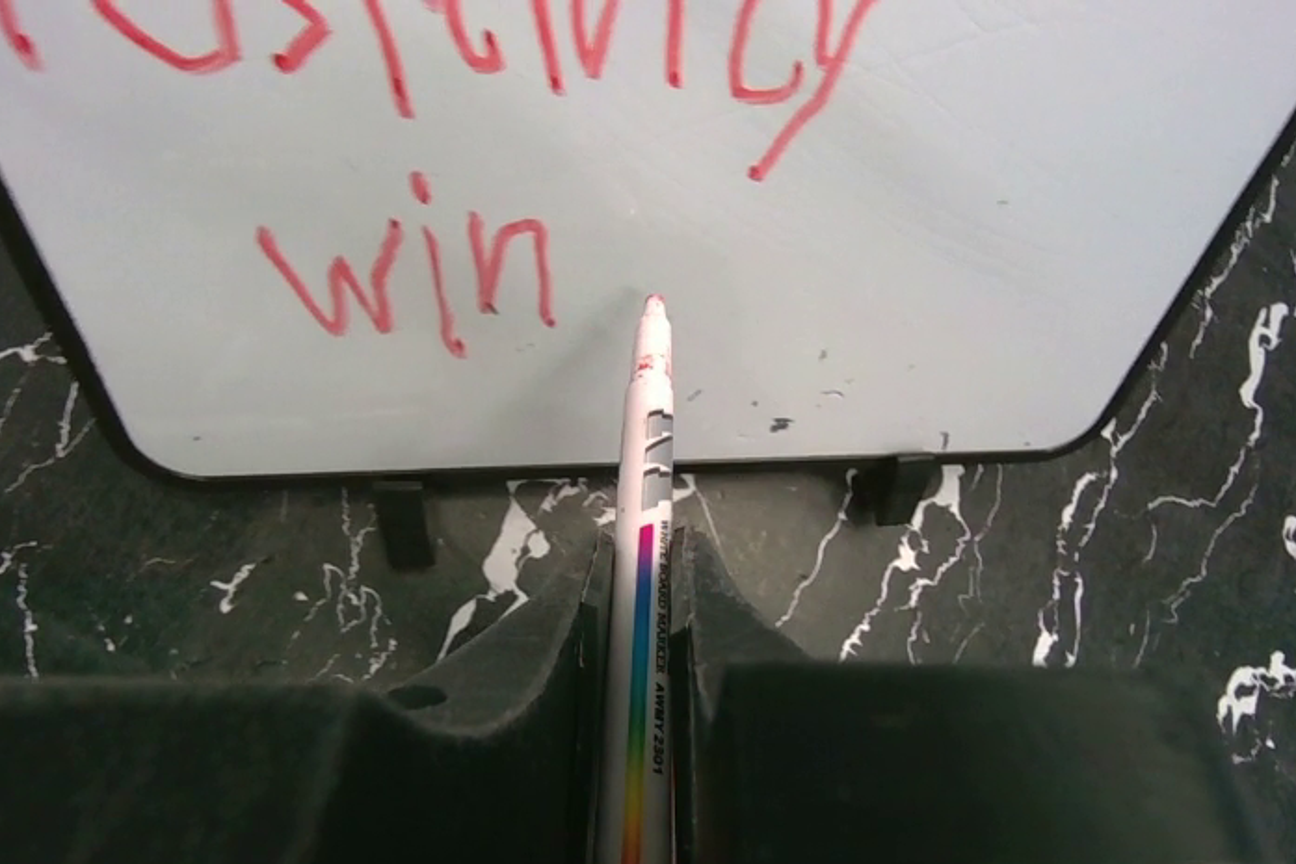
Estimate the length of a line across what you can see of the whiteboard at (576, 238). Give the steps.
Actual size ≈ 28.6 cm
Opposite edges: (32, 238), (1211, 238)
Apparent size = 1211 - 32 = 1179 px
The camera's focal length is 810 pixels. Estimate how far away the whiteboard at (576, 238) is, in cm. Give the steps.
Distance from the camera = focal length × actual size / apparent size = 810 × 28.6 / 1179 = 19.6 cm
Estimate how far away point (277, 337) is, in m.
0.194
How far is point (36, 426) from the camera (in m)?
0.236
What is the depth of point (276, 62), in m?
0.152
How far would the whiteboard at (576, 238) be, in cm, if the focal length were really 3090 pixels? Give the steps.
Distance from the camera = focal length × actual size / apparent size = 3090 × 28.6 / 1179 = 75.0 cm
